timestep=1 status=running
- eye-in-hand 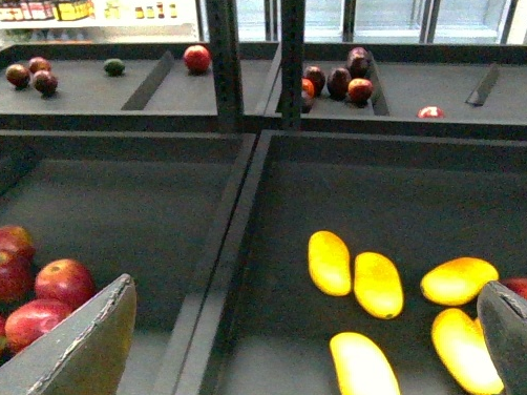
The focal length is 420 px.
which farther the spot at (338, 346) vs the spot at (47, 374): the spot at (338, 346)
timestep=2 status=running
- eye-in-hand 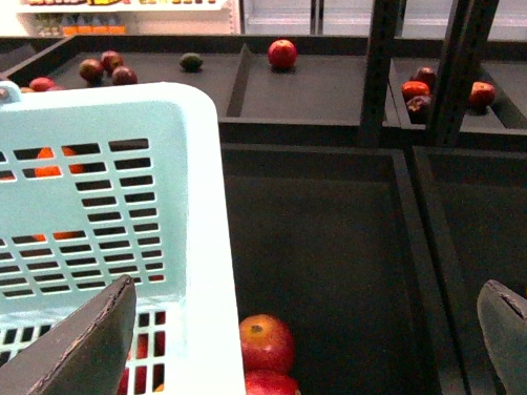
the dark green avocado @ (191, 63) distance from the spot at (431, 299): 111 cm
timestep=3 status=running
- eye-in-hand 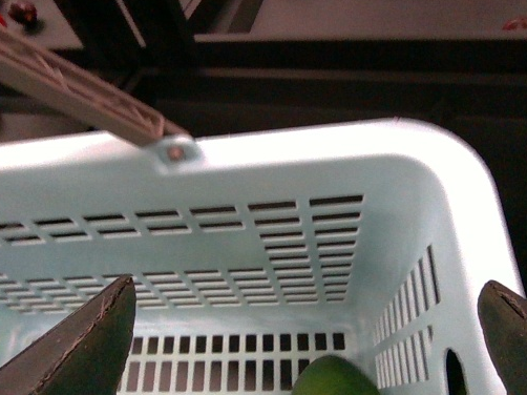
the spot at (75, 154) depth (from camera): 18 cm
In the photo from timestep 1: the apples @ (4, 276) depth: 60 cm
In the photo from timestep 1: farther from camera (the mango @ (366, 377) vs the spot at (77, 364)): the mango @ (366, 377)
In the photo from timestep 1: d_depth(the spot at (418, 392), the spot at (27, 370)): 41 cm
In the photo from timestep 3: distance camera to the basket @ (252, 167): 18 cm
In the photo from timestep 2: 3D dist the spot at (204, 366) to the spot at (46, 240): 23 cm
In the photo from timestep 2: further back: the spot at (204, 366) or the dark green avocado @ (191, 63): the dark green avocado @ (191, 63)
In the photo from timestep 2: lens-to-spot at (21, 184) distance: 29 cm
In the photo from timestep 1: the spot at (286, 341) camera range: 55 cm
